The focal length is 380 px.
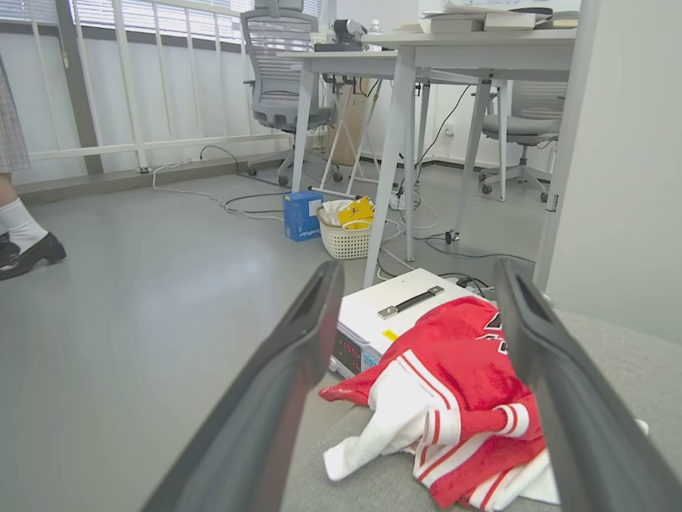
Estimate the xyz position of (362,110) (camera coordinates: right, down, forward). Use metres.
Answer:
(0.152, -1.027, 2.643)

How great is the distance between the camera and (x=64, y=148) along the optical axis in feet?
7.652

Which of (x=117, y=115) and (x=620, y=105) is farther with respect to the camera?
(x=117, y=115)

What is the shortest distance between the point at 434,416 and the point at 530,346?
0.696 ft

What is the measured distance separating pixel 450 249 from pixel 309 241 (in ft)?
2.079

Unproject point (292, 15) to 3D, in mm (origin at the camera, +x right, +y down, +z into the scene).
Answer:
(-278, -1397, 2202)

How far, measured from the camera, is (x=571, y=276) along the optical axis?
683 millimetres

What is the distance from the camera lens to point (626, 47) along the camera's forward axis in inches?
20.01

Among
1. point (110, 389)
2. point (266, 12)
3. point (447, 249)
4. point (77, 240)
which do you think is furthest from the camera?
point (266, 12)

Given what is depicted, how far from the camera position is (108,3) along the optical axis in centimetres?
218.8

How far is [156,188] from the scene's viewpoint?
8.991 feet

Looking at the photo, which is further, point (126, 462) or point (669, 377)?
point (126, 462)

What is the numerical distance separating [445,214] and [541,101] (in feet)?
3.733

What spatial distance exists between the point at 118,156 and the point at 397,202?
5.853 feet

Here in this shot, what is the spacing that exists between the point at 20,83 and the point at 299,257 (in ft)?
5.803

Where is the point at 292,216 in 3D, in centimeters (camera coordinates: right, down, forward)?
(-20.3, -17.2, 168.5)

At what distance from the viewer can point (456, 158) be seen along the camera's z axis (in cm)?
308.6

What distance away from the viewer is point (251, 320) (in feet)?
3.927

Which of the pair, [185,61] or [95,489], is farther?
[185,61]

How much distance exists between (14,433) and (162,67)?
2238 mm

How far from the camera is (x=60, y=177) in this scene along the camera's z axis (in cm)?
239.3

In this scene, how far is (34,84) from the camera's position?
2143 millimetres

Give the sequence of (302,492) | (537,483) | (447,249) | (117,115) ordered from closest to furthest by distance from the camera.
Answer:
(537,483), (302,492), (447,249), (117,115)
